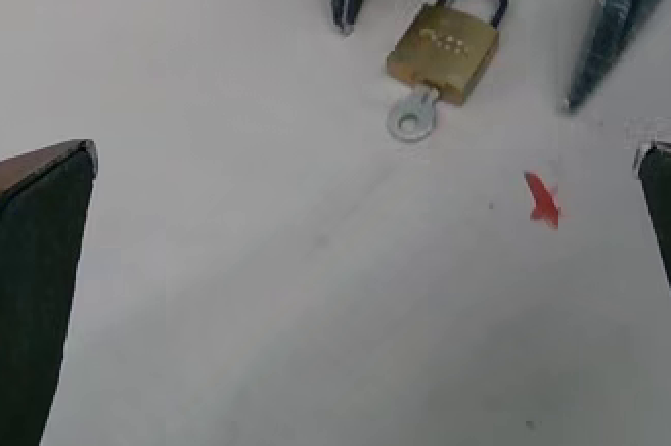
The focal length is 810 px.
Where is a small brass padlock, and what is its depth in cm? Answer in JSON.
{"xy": [444, 54], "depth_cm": 22.3}
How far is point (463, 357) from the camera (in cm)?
18.2
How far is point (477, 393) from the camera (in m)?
0.176
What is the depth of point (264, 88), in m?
0.231
